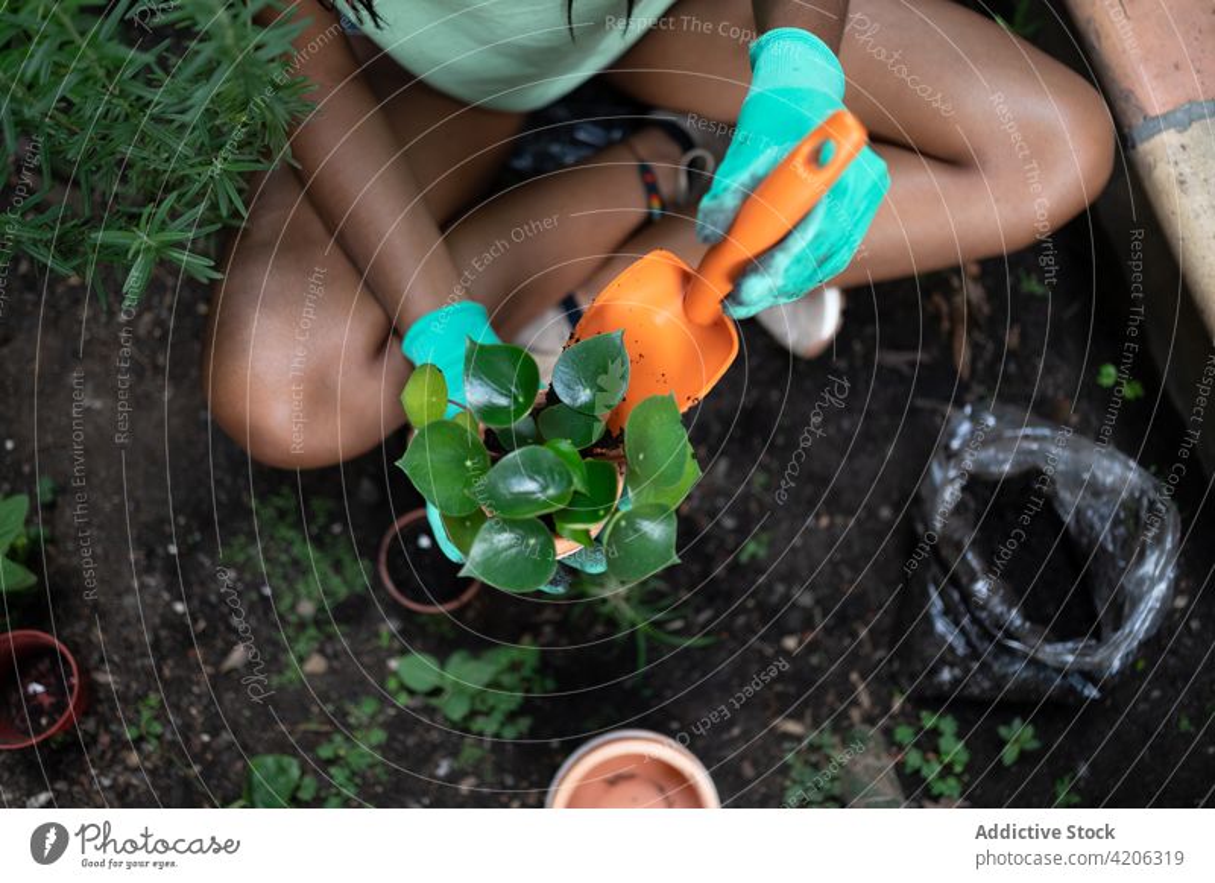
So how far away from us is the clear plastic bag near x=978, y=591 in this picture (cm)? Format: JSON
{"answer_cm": 116.9}

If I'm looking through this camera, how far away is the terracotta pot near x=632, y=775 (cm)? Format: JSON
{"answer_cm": 110.0}

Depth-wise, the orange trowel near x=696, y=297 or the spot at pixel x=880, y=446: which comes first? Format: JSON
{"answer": "orange trowel near x=696, y=297"}

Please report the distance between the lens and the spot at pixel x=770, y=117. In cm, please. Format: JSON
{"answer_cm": 88.9}

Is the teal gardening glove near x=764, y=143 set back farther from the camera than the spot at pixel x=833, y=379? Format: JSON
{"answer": false}

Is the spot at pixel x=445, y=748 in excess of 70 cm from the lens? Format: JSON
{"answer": true}

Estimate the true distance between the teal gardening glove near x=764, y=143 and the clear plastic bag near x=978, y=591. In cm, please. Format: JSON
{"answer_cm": 48.1}

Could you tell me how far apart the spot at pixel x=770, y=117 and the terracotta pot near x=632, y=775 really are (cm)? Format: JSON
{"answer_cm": 53.3}

